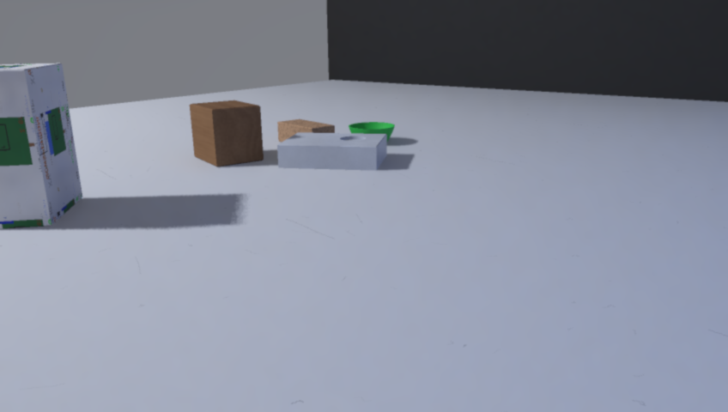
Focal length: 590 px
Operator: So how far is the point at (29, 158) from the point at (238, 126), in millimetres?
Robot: Roughly 208 millimetres
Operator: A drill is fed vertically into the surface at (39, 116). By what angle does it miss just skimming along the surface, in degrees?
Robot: Roughly 0°
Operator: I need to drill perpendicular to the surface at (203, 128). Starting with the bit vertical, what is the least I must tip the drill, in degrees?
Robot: Roughly 90°
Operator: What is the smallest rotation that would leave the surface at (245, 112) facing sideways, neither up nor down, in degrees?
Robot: Roughly 1°
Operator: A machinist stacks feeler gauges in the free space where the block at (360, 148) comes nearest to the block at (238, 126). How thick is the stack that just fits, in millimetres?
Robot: Roughly 24 millimetres
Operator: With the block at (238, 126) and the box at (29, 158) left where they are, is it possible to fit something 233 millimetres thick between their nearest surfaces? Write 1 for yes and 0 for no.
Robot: 0
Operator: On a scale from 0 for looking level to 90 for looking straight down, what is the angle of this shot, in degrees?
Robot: Roughly 17°
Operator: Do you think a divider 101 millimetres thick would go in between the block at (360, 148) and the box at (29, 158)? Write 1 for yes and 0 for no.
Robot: 1
